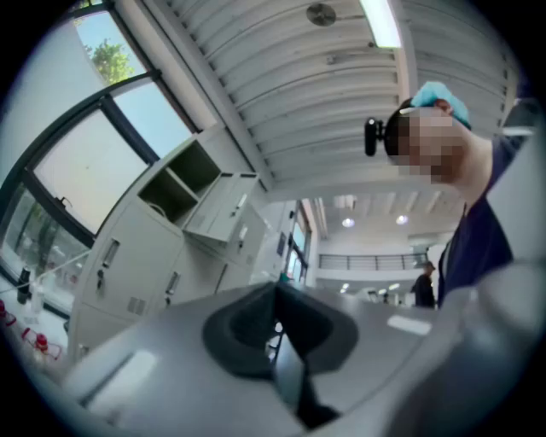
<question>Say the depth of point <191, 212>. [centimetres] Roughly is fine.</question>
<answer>62 cm.</answer>
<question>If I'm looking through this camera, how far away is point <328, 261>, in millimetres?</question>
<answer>5768 mm.</answer>
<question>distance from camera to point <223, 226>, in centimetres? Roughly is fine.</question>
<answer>51 cm.</answer>
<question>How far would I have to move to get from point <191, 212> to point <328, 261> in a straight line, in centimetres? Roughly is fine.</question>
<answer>635 cm.</answer>
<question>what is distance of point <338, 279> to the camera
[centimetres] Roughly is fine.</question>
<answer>513 cm.</answer>
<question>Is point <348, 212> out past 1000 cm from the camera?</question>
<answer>No.</answer>
